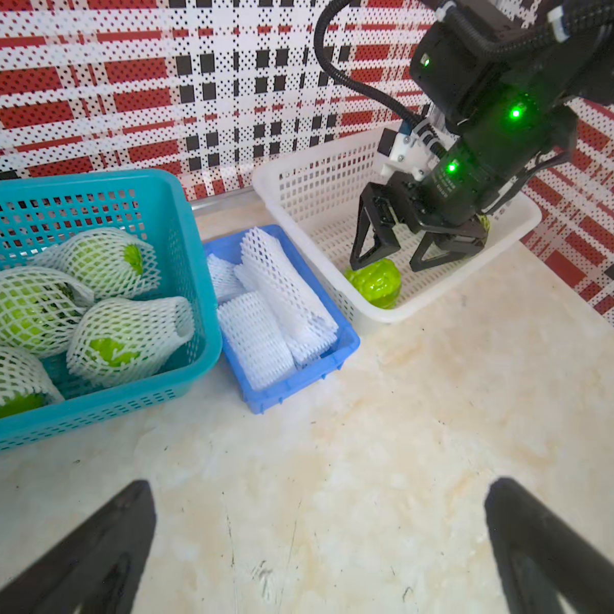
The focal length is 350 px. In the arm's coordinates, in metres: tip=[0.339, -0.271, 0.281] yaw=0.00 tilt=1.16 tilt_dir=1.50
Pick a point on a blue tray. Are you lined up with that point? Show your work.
Blue tray: at (261, 399)
Spot straight below the gripper: (271, 571)
Offset right in the image ≈ -0.023 m
Offset up in the image ≈ 0.118 m
Image right, in the arm's axes = (cos(yaw), sin(yaw)) = (cos(0.00), sin(0.00)) = (1.000, 0.000)
Image up, in the arm's axes = (-sin(yaw), cos(yaw)) = (0.000, 1.000)
Move = offset right × image right + offset up × image up = -0.023 × (1.000, 0.000) + 0.118 × (0.000, 1.000) = (-0.023, 0.118) m
Goal = tip + move = (0.339, -0.271) + (-0.023, 0.118) = (0.316, -0.153) m
Length of the move = √((-0.023)² + 0.118²) = 0.120 m
Lined up (within 0.02 m)? 0.120 ≥ 0.02, so no
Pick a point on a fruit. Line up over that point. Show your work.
Fruit: at (377, 282)
Spot straight below the gripper: (271, 571)
Offset right in the image ≈ 0.099 m
Offset up in the image ≈ 0.256 m
Image right, in the arm's axes = (cos(yaw), sin(yaw)) = (cos(0.00), sin(0.00)) = (1.000, 0.000)
Image up, in the arm's axes = (-sin(yaw), cos(yaw)) = (0.000, 1.000)
Move = offset right × image right + offset up × image up = 0.099 × (1.000, 0.000) + 0.256 × (0.000, 1.000) = (0.099, 0.256) m
Goal = tip + move = (0.339, -0.271) + (0.099, 0.256) = (0.438, -0.015) m
Length of the move = √(0.099² + 0.256²) = 0.274 m
Lined up before moving (within 0.02 m)? 0.274 ≥ 0.02, so no
